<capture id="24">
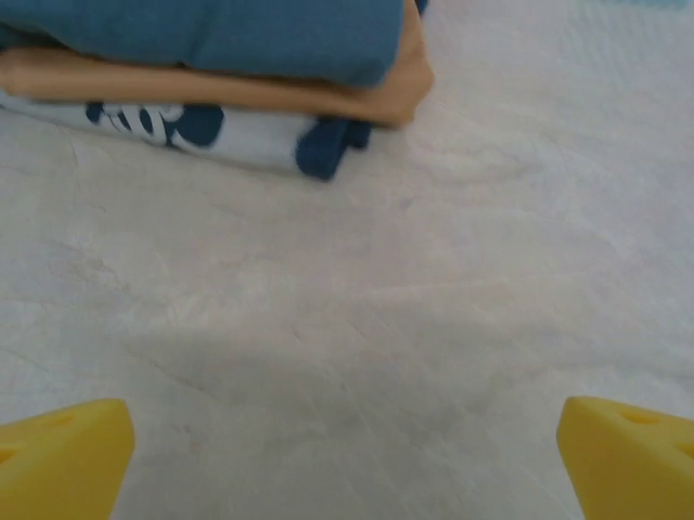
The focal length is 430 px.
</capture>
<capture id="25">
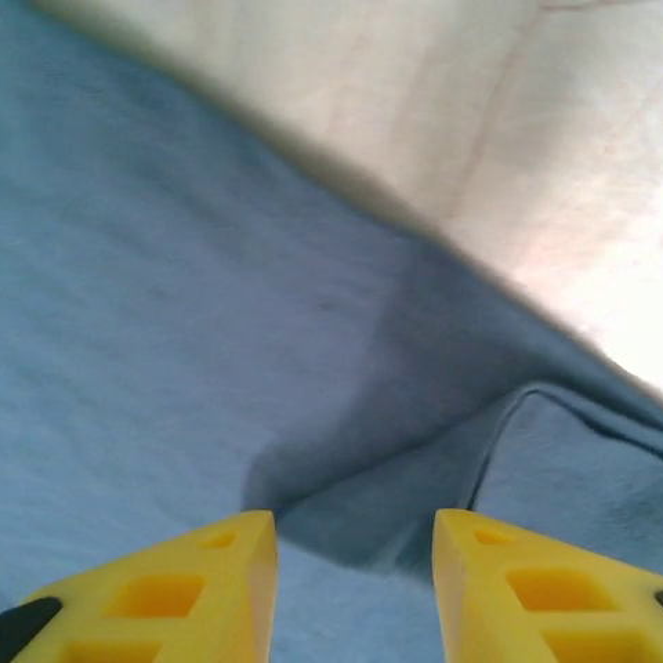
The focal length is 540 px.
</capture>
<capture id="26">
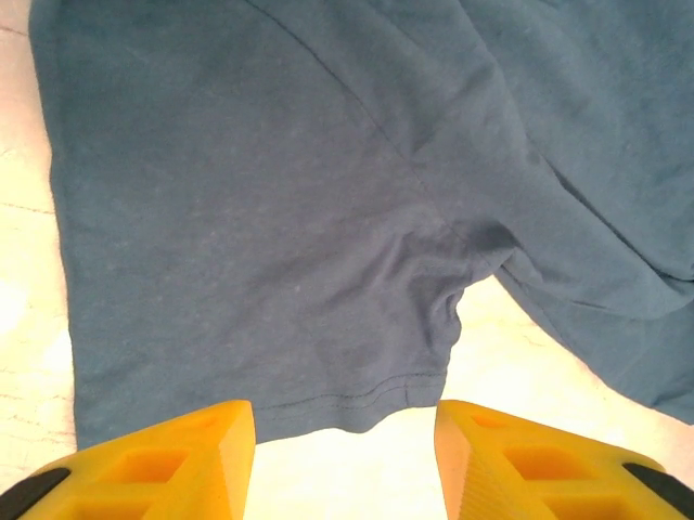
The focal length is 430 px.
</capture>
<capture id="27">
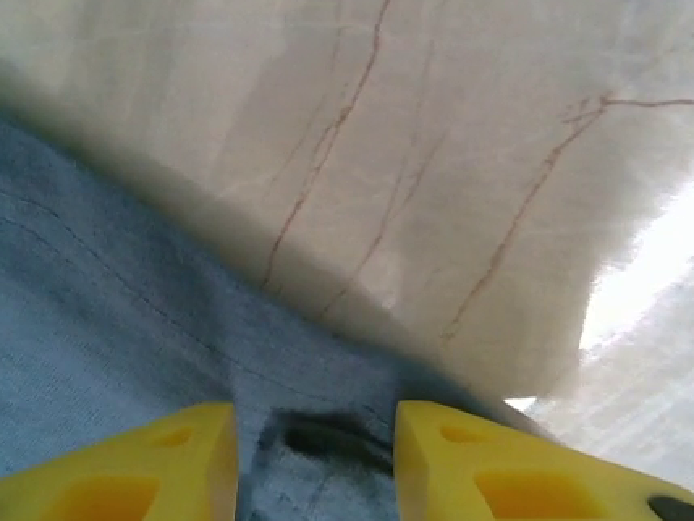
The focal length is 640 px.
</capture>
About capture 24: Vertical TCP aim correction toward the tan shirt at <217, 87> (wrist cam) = up
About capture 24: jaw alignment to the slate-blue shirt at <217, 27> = left: 5.3 cm and up: 8.3 cm
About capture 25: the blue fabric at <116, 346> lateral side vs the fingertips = left
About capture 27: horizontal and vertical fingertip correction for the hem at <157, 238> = left: 2.1 cm and up: 2.9 cm
